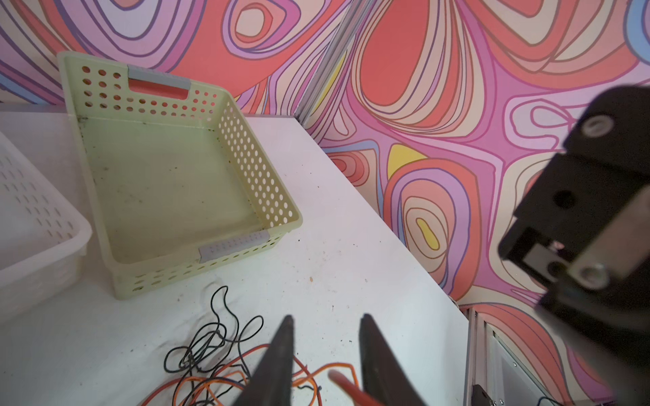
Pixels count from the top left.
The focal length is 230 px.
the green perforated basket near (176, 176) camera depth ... 35 centimetres
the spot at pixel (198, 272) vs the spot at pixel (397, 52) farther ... The spot at pixel (397, 52)
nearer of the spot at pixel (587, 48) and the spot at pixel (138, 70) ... The spot at pixel (138, 70)
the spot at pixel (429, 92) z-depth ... 55 centimetres
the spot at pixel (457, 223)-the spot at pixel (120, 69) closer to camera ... The spot at pixel (120, 69)
